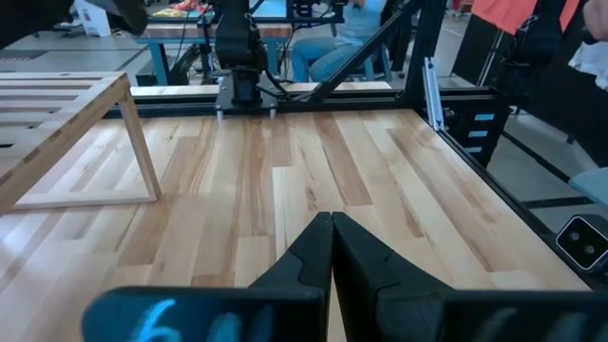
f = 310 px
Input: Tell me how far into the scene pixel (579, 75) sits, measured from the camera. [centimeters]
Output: 224.2 centimeters
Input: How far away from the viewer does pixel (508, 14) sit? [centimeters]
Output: 294.0 centimeters
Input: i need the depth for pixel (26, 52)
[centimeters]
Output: 389.2 centimeters
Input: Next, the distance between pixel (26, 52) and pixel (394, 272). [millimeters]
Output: 5476 millimeters
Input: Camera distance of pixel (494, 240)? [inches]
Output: 14.3 inches
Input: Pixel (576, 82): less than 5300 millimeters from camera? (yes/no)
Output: yes
